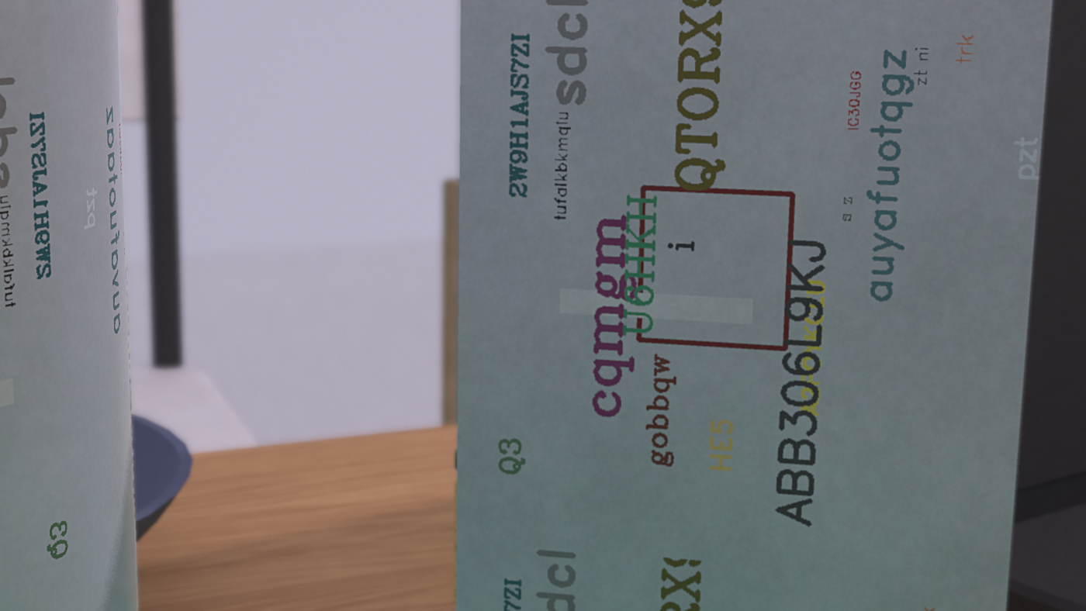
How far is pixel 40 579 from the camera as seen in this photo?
0.216 m

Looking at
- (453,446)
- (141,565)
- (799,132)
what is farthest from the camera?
(453,446)

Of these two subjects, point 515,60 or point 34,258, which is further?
point 515,60

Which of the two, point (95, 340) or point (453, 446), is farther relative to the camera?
point (453, 446)

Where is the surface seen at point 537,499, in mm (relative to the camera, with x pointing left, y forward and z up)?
(1, 302, -35)

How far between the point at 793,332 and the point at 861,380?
0.046 ft

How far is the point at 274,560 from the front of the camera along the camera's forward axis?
1.400 ft

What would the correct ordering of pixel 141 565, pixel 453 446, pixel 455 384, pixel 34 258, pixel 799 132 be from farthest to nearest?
pixel 455 384 → pixel 453 446 → pixel 141 565 → pixel 799 132 → pixel 34 258

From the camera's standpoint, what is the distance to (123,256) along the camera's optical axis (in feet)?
0.766

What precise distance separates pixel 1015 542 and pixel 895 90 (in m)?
0.176

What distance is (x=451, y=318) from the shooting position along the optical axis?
2077 millimetres

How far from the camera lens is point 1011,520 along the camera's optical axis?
0.285 meters

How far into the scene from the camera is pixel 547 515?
0.990 ft

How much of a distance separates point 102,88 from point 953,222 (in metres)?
0.138

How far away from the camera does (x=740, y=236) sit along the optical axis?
285 mm

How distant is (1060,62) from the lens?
1.433 ft

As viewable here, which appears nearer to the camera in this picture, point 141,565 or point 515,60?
point 515,60

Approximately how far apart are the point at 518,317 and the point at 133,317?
373.8 centimetres

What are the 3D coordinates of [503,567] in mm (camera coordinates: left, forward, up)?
(7, 305, -47)

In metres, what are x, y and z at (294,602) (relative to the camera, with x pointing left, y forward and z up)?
(0.059, 0.399, -0.070)

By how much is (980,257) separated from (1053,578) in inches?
5.50

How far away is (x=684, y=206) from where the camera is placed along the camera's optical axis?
28.6cm
